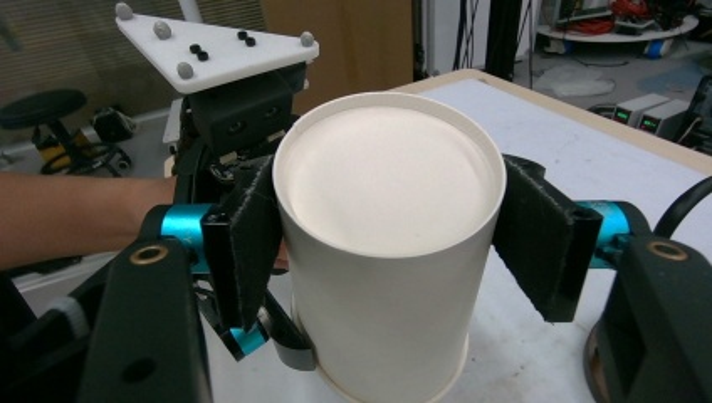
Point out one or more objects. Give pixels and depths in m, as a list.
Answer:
- cup (387, 252): 0.076 m

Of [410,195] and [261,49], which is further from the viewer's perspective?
[261,49]

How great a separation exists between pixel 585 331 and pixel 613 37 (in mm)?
2791

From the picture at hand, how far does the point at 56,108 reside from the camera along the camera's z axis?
1.553 metres

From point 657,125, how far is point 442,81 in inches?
51.19

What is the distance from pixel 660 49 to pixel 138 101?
3271mm

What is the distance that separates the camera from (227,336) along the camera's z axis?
13.4cm

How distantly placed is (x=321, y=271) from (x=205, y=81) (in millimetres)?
97

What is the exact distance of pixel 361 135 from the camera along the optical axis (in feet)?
0.323

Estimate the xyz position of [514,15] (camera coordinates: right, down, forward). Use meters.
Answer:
(0.552, -0.644, 1.250)

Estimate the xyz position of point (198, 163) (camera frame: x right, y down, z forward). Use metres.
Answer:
(-0.076, -0.019, 0.177)

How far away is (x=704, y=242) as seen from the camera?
0.296 metres

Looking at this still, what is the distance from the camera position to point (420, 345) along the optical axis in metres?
0.096

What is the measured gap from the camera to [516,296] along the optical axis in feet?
0.911

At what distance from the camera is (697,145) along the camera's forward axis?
1.305m

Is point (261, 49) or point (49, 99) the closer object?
point (261, 49)

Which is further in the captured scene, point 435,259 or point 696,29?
point 696,29

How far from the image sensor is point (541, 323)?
25.7 centimetres
